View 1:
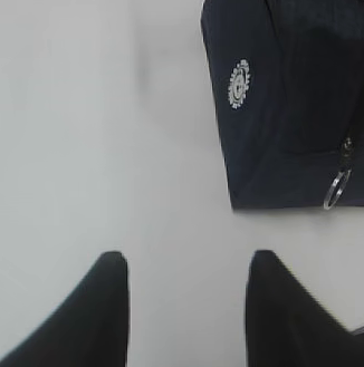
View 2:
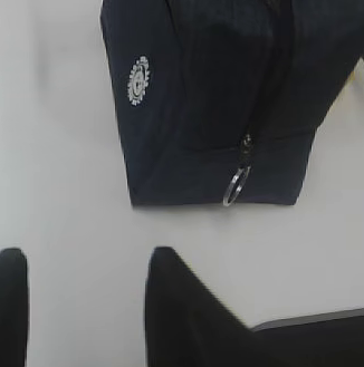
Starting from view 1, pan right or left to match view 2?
Right.
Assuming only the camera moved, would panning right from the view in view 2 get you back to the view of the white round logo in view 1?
No.
